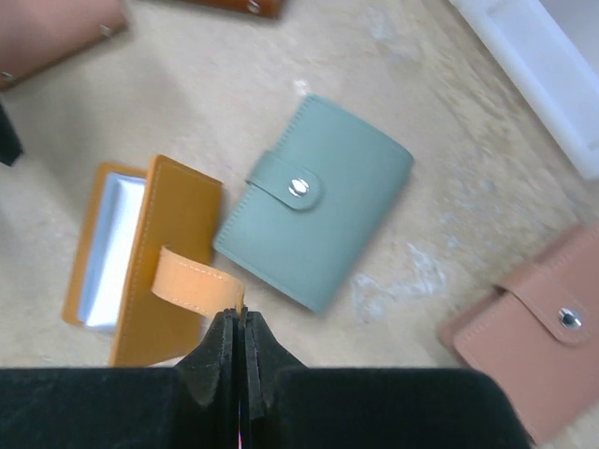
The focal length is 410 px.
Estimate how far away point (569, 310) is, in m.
0.203
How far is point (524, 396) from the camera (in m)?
0.205
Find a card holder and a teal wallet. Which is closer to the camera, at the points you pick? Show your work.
Card holder: at (146, 289), depth ≈ 19.2 cm
Teal wallet: at (325, 182), depth ≈ 22.5 cm
Depths: 19.2 < 22.5
Answer: card holder
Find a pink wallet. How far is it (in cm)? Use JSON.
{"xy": [546, 334], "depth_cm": 20.6}
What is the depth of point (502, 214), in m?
0.242
